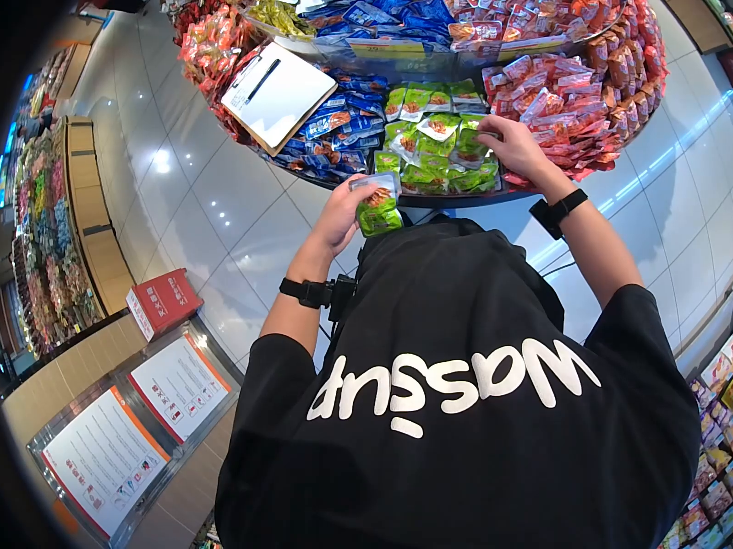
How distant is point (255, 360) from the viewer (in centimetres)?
36.5

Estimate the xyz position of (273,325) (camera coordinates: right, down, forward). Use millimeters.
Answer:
(-132, 70, 376)

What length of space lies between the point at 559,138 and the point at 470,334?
1.590 ft

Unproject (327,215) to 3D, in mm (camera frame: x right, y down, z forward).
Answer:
(-55, -80, 382)

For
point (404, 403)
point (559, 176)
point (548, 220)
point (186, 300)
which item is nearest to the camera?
point (404, 403)

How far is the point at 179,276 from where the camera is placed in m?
1.716

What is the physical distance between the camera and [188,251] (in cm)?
177.7

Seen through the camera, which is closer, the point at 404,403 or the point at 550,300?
the point at 404,403

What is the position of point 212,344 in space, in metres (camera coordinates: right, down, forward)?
(-1.199, 0.523, 1.889)

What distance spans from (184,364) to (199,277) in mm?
623

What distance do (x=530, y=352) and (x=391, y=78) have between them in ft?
2.123

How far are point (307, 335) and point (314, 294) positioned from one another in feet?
0.197

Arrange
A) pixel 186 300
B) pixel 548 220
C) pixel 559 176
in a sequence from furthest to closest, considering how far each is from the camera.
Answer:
1. pixel 186 300
2. pixel 548 220
3. pixel 559 176

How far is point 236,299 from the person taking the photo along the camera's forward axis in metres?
1.692

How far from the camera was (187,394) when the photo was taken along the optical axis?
1.383 m

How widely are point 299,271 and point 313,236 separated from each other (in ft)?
0.171

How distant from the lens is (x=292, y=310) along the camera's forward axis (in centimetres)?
37.9

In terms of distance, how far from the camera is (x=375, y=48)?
1.338ft

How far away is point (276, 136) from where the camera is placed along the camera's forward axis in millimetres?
574

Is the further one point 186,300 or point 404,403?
point 186,300

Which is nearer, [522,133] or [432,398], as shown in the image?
[432,398]

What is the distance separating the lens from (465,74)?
0.486 metres

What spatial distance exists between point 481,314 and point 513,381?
3.87 inches
